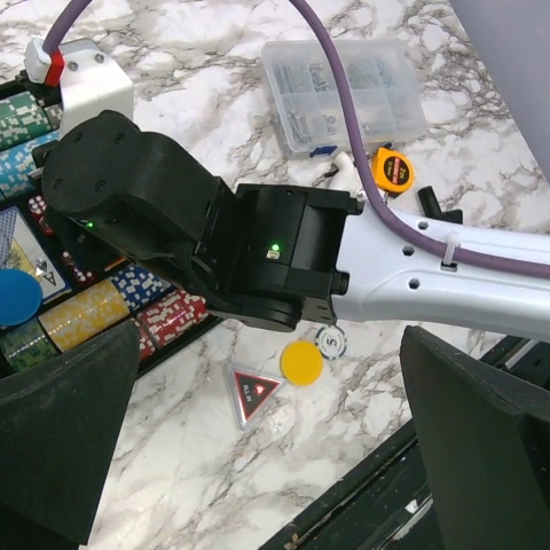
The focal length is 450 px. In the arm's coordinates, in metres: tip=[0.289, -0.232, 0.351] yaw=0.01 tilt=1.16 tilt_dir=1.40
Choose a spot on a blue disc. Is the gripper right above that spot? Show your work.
Blue disc: at (8, 295)
Going straight down, the gripper lands at: (158, 374)
Offset right in the image ≈ -0.134 m
Offset up in the image ≈ 0.063 m
Image right, in the arm's axes = (cos(yaw), sin(yaw)) = (cos(0.01), sin(0.01)) = (1.000, 0.010)
Image up, in the arm's axes = (-sin(yaw), cos(yaw)) = (-0.010, 1.000)
Move = offset right × image right + offset up × image up = -0.134 × (1.000, 0.010) + 0.063 × (-0.010, 1.000) = (-0.135, 0.062) m
Goal = tip + move = (0.289, -0.232) + (-0.135, 0.062) = (0.154, -0.170) m
Length of the move = √((-0.135)² + 0.062²) = 0.149 m
Lined up (within 0.02 m)? 0.149 ≥ 0.02, so no
